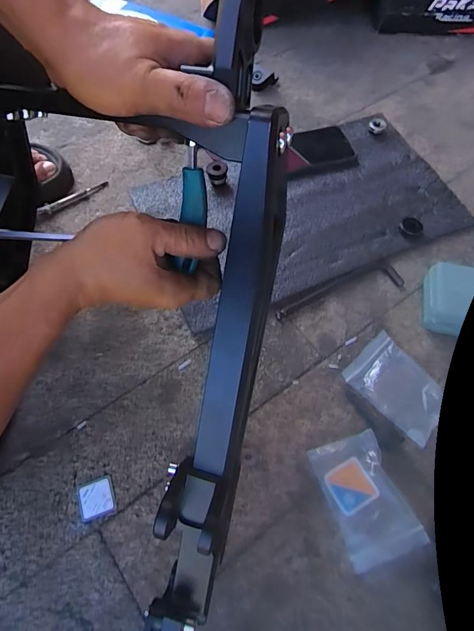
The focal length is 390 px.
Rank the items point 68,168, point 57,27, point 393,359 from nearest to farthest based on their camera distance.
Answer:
point 57,27, point 393,359, point 68,168

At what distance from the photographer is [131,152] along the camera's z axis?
60.2cm

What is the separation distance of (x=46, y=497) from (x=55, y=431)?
0.065 metres

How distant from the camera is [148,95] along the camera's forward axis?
0.728ft

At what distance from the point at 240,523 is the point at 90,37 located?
1.350ft

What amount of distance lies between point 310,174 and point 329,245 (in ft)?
0.421

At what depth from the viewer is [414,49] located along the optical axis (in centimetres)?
73.4

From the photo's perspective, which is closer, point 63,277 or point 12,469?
point 63,277

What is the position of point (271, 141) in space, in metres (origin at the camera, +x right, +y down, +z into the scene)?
(0.021, -0.103, 0.231)

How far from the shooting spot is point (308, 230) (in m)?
0.537

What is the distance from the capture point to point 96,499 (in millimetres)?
395

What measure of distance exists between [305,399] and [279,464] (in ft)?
0.249

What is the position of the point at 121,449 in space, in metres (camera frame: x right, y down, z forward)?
(-0.124, 0.143, 0.417)

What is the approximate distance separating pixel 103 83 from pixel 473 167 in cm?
59.8

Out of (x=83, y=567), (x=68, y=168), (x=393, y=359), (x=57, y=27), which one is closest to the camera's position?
(x=57, y=27)

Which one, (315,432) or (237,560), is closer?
(237,560)

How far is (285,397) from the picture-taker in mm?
450

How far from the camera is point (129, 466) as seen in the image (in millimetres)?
409

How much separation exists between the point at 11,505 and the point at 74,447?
0.250 ft

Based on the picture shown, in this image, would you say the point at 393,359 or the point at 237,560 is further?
the point at 393,359

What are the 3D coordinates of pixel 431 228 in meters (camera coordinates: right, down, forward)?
(0.275, -0.124, 0.549)

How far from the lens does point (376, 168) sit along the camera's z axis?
59.4 centimetres

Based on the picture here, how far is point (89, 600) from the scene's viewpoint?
35.9 cm
